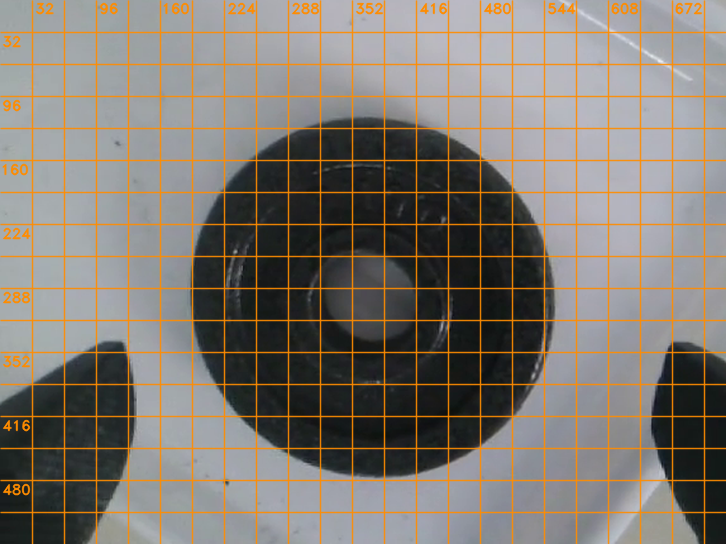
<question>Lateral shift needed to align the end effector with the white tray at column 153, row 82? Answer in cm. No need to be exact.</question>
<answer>left by 7</answer>
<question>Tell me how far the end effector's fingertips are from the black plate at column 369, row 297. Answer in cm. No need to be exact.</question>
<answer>5</answer>
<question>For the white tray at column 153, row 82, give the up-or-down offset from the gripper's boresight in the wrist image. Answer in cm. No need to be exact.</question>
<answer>up by 5</answer>
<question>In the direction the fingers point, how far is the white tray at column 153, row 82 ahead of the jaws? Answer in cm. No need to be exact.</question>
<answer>8</answer>
